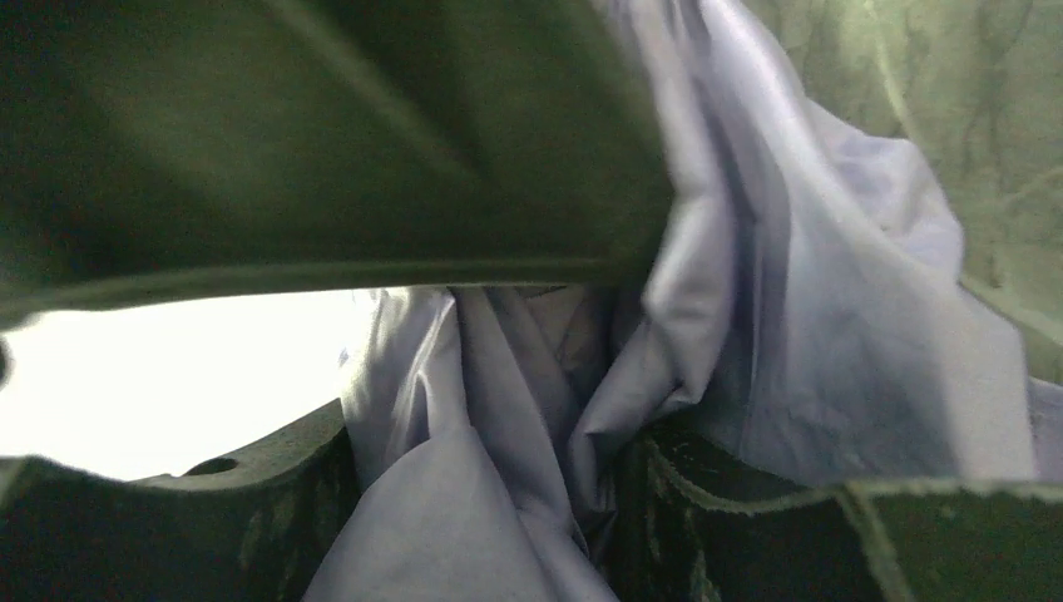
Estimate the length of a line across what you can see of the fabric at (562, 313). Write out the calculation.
Actual size ~ 9.7 cm
Endpoints: (342, 377), (945, 202)
Size in pixels = sqrt((945 - 342)**2 + (377 - 202)**2) = 628 px
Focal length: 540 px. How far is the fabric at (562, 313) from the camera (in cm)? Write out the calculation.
Depth = focal length * actual size / size in pixels = 540 * 9.7 / 628 = 8.3 cm
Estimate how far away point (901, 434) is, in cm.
7.5
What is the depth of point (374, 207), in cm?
6.8
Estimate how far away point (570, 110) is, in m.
0.07
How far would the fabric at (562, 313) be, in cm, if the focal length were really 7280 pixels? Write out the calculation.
Depth = focal length * actual size / size in pixels = 7280 * 9.7 / 628 = 112.4 cm
